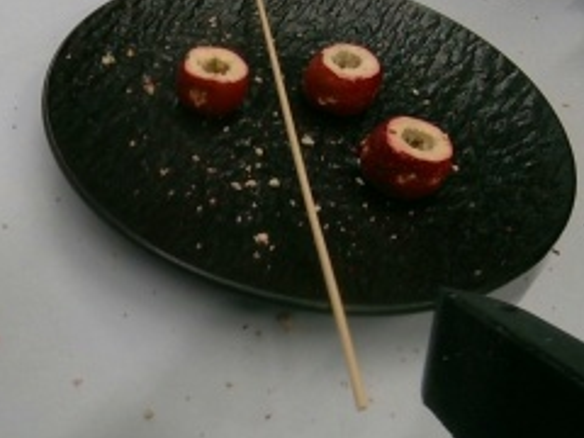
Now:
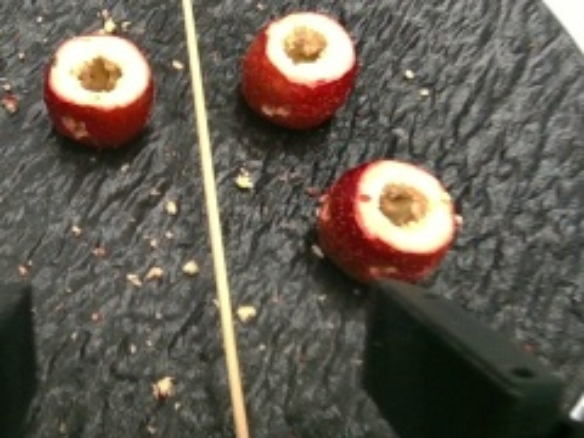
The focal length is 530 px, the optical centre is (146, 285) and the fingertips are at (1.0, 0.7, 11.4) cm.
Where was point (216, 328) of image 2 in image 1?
[294, 213]
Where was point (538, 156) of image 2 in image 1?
[507, 135]
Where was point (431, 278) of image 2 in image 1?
[438, 189]
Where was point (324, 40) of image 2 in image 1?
[360, 59]
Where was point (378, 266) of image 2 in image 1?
[403, 174]
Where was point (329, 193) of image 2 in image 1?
[367, 136]
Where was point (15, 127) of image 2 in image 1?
[152, 102]
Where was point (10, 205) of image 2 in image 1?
[152, 140]
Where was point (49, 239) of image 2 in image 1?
[178, 160]
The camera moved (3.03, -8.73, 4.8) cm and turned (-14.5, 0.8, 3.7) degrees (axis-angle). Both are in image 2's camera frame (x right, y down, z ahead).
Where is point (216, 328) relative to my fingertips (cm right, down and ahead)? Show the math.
In image 1: (294, 213)
Lens distortion: small
Without the rotation = (294, 213) rotated by (14.5, -0.8, -3.7) degrees = (287, 59)
Disparity in y = 59 - 328 = -269 px
Pixels from centre = 59 - 285 = -226 px
Depth = (focal length * move down - pixels from centre * move ahead) / disparity = (530 * (-8.73) - (-226) * 4.8) / (-269) = (-4626.9 - (-1084.8)) / (-269) = -3542.1 / (-269) = 13.2 cm
Right of the camera = (x - centre x) * depth / focal length = (216 - 146) * 13.2 / 530 = 1.7 cm
Down from the camera = (y - centre y) * depth / focal length = (328 - 285) * 13.2 / 530 = 1.1 cm
From the fingertips = (right, down, depth) - fingertips = (1.7, 1.1, 13.2) - (1.0, 0.7, 11.4) = (0.7, 0.4, 1.8) cm
Between the fingers? no
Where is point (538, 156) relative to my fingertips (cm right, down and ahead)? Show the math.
In image 1: (507, 135)
Lens distortion: small
Without the rotation = (507, 135) rotated by (14.5, -0.8, -3.7) degrees = (523, -49)
Disparity in y = -49 - 156 = -205 px
Pixels from centre = -49 - 285 = -334 px
Depth = (focal length * move down - pixels from centre * move ahead) / disparity = (530 * (-8.73) - (-334) * 4.8) / (-205) = (-4626.9 - (-1603.2)) / (-205) = -3023.7 / (-205) = 14.7 cm
Right of the camera ~ 11.0 cm
Down from the camera ~ -3.6 cm
From the fingertips = (right, down, depth) - fingertips = (11.0, -3.6, 14.7) - (1.0, 0.7, 11.4) = (10.0, -4.3, 3.3) cm
Between the fingers? no
